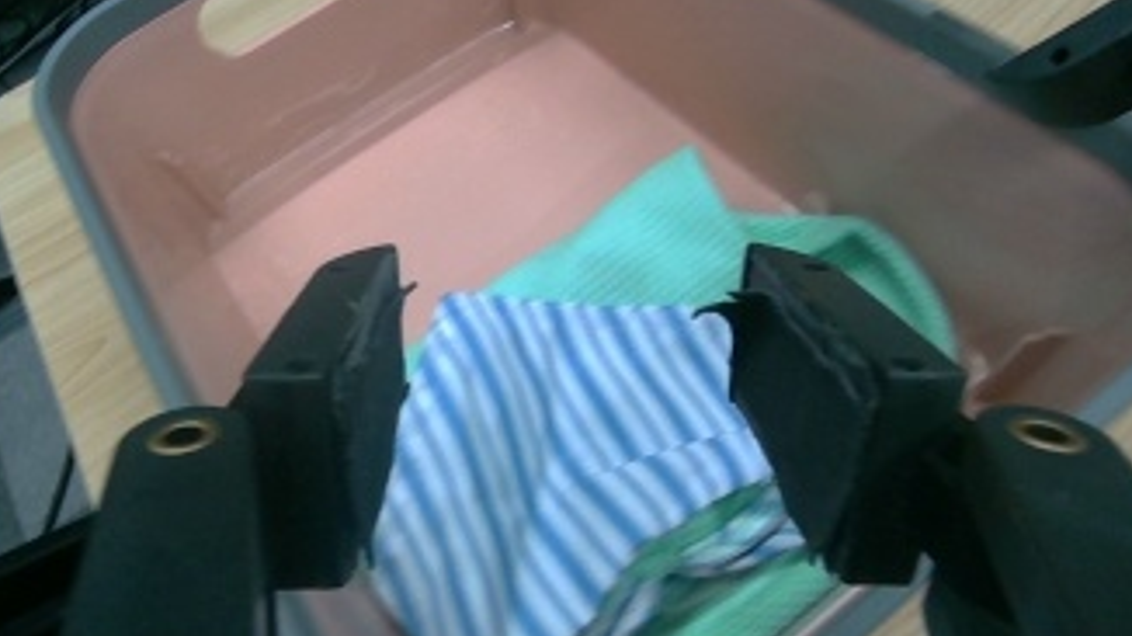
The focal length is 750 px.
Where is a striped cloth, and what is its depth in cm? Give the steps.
Pixel: (574, 439)
Edges: (444, 300), (654, 611)
Size in pixels = √((654 - 444)² + (611 - 300)²) = 375 px
Physical size ≈ 9.6 cm
Distance from the camera = focal length × physical size / size in pixels = 750 × 9.6 / 375 = 19.2 cm
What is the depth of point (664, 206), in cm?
22.9
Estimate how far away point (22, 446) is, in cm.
114.6
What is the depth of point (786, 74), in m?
0.224
